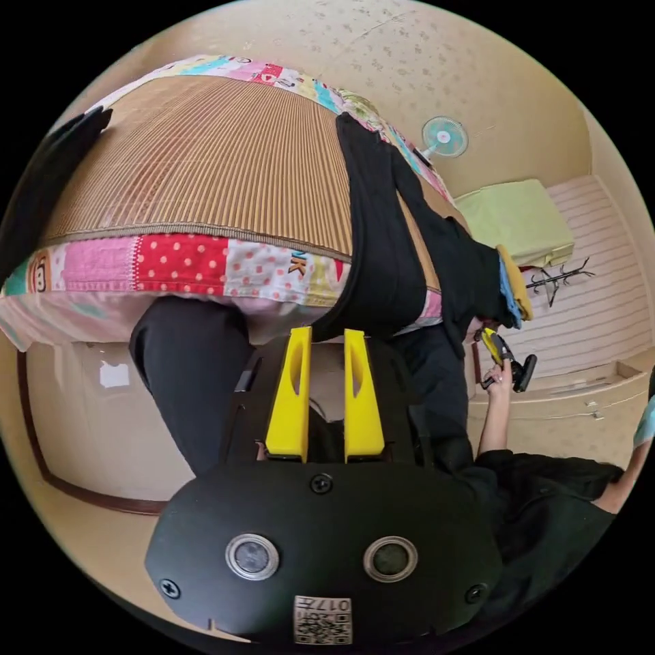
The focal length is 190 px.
Tell me the distance from the camera to the surface at (362,417). (Unit: centimeters) Round it. Say it as you would aloud.
seven centimetres
Can you tell me which is farther away, the surface at (228,227) or the surface at (440,347)?
the surface at (440,347)
hey which is further back, the surface at (488,274) or the surface at (181,278)
the surface at (488,274)
Which one's further back, the surface at (458,303) or the surface at (229,322)?
the surface at (458,303)
From the surface at (440,347), how far is the surface at (181,278) (centimeters)? Round it. Say it as you would aloud.
fifty-one centimetres
